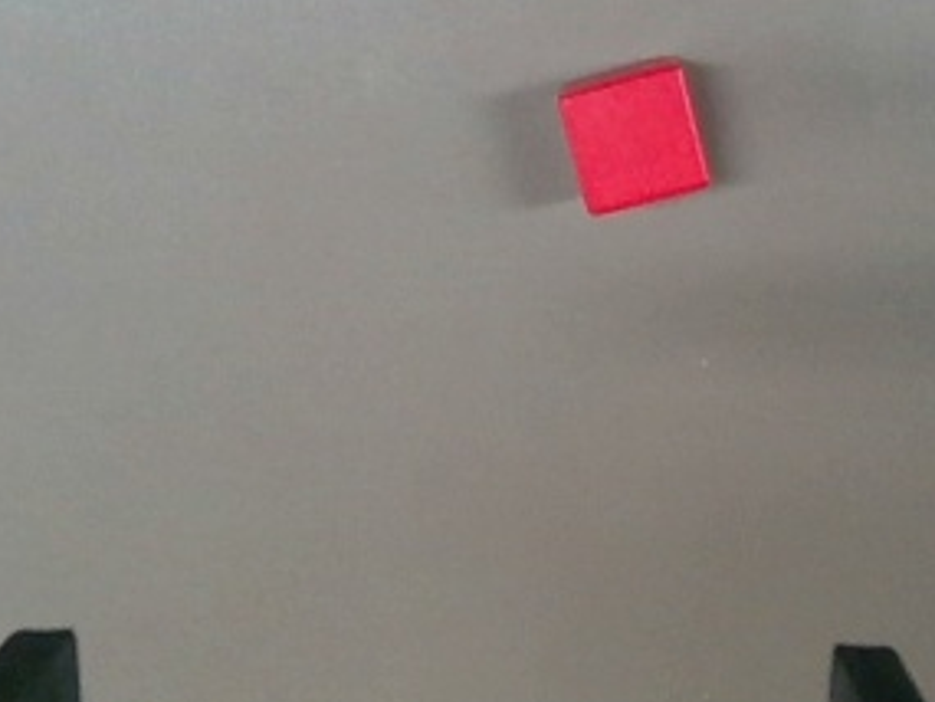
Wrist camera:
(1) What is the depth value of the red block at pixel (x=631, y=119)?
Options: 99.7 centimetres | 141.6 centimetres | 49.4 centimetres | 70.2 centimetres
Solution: 49.4 centimetres
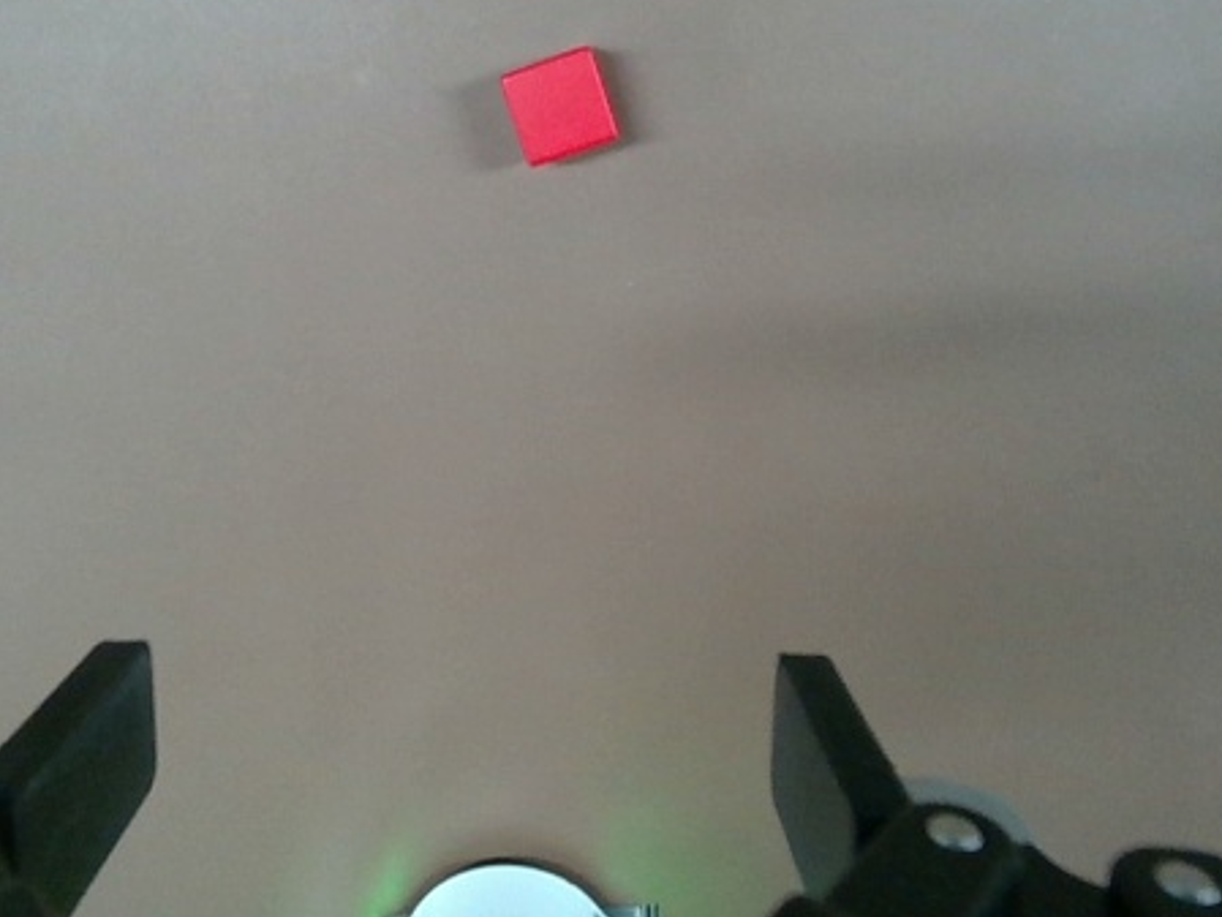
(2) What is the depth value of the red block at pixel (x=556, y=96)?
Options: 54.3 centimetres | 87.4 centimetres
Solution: 54.3 centimetres
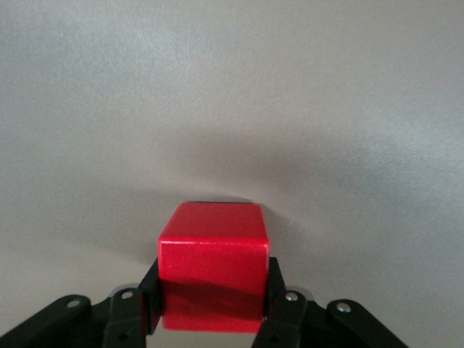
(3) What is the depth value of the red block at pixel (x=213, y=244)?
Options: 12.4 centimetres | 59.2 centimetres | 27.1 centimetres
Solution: 12.4 centimetres
